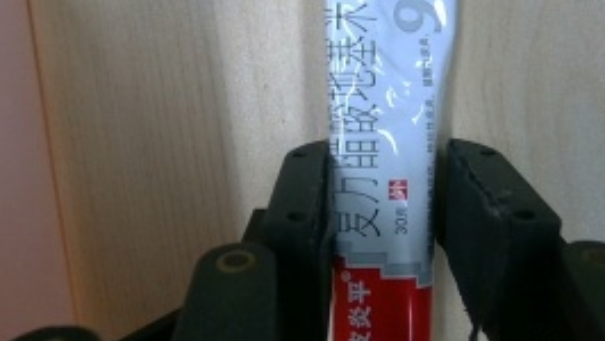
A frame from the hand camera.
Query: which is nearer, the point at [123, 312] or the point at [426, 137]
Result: It's the point at [426, 137].
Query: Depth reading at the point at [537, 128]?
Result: Close to 0.107 m.
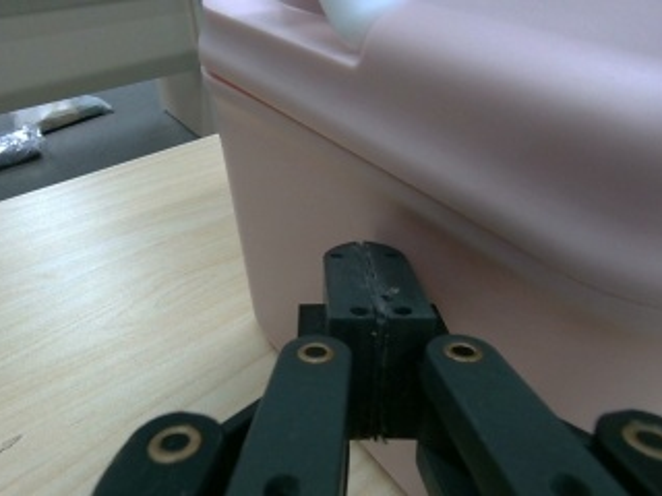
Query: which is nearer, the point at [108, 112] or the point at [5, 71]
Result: It's the point at [5, 71].
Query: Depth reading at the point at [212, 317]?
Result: Close to 0.231 m.
